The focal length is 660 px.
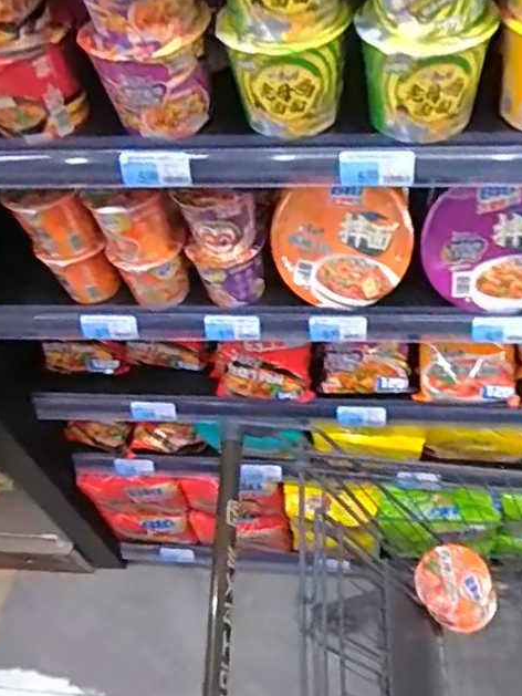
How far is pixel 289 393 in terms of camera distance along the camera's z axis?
1073 millimetres

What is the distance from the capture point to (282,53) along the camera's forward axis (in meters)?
0.644

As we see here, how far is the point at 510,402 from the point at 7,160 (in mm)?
788

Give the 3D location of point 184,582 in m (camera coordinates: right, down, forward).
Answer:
(-0.178, 0.552, 1.543)

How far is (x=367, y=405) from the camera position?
1.082m

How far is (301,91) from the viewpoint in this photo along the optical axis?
0.674 meters

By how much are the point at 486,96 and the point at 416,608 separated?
2.492 ft

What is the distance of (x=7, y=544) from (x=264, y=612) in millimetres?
642

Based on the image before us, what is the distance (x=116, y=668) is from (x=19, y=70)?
1306mm

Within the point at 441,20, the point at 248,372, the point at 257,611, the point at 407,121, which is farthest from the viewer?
the point at 257,611

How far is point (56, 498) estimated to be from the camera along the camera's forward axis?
1606mm

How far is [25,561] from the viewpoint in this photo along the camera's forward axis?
1.610 m

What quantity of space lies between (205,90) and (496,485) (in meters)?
0.869

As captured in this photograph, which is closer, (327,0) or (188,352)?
(327,0)

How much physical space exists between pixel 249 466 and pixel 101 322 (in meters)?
0.429

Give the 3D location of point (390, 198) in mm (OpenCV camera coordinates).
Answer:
(167, -189, 845)

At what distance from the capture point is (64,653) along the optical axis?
1552 mm

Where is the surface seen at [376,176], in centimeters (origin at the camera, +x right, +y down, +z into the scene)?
(12.5, -18.2, 71.0)

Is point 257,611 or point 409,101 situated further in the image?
point 257,611

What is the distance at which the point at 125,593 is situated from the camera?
157.1cm

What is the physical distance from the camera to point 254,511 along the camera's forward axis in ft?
4.515

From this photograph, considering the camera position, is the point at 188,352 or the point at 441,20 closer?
the point at 441,20

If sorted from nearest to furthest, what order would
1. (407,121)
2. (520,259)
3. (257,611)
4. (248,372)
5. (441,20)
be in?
(441,20), (407,121), (520,259), (248,372), (257,611)
